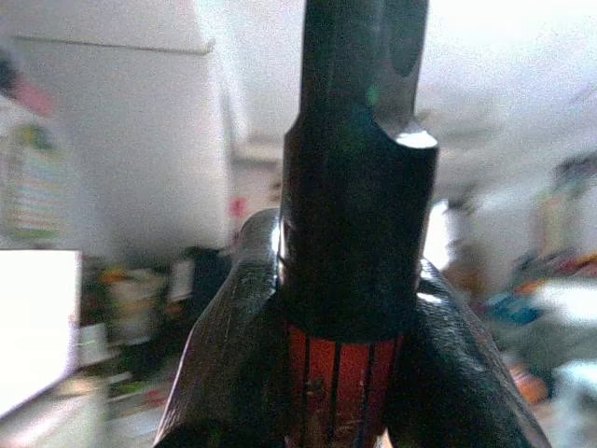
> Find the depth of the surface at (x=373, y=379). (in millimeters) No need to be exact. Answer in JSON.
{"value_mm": 61}
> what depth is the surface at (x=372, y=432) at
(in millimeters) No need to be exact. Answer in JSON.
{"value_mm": 65}
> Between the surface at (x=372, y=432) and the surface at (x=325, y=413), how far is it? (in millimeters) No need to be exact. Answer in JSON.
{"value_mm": 10}
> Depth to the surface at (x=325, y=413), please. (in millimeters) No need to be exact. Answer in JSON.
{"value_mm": 63}
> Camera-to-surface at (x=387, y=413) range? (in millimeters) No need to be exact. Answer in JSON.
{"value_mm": 64}
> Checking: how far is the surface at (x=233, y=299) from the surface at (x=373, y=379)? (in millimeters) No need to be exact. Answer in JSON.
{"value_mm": 26}
